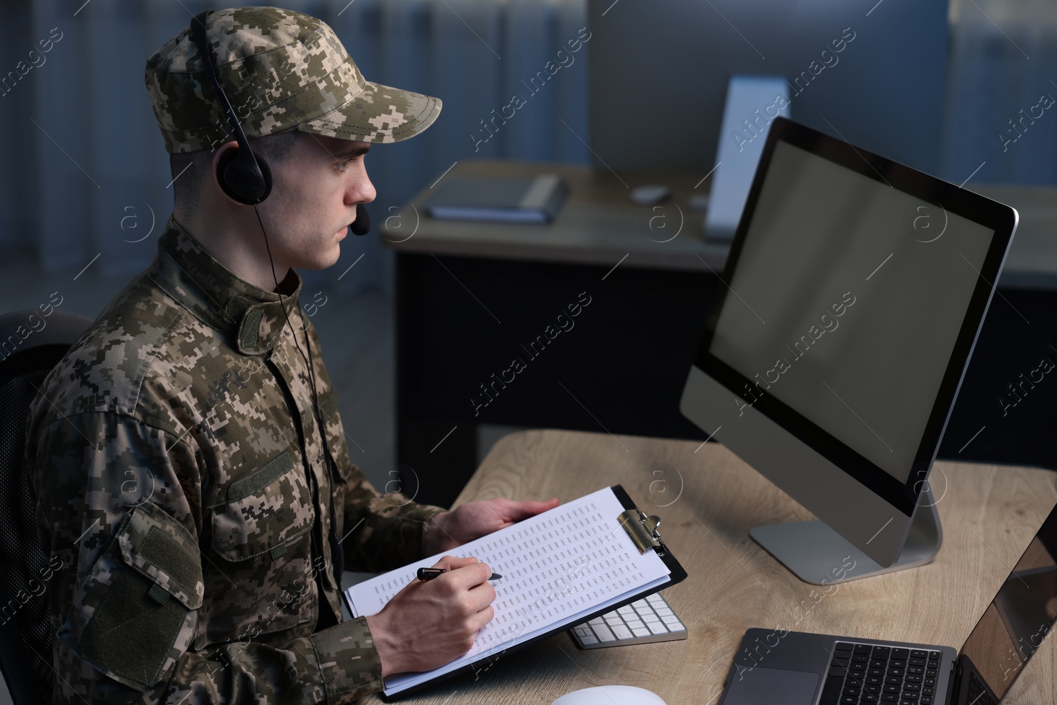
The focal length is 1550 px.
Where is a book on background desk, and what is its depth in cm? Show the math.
Location: (499, 199)
Edges: (423, 202), (568, 193)
Size in the image = sqrt((568 - 423)**2 + (202 - 193)**2) = 145 px
Physical size ~ 22.8 cm
Depth = focal length * physical size / size in the image = 1550 * 22.8 / 145 = 243.7 cm
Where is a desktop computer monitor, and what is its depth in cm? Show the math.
Location: (845, 343)
Edges: (829, 581), (861, 150)
Size in the image = sqrt((861 - 829)**2 + (581 - 150)**2) = 432 px
Physical size ~ 42.2 cm
Depth = focal length * physical size / size in the image = 1550 * 42.2 / 432 = 151.4 cm
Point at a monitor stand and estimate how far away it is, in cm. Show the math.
Location: (835, 550)
Edges: (767, 552), (941, 539)
Size in the image = sqrt((941 - 767)**2 + (552 - 539)**2) = 174 px
Physical size ~ 17.5 cm
Depth = focal length * physical size / size in the image = 1550 * 17.5 / 174 = 155.9 cm
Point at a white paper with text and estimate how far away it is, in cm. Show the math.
Location: (536, 576)
Edges: (355, 614), (653, 551)
Size in the image = sqrt((653 - 355)**2 + (614 - 551)**2) = 305 px
Physical size ~ 28.0 cm
Depth = focal length * physical size / size in the image = 1550 * 28.0 / 305 = 142.3 cm
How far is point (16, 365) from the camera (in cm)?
138.0
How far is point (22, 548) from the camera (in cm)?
134.5
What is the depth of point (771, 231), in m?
1.612
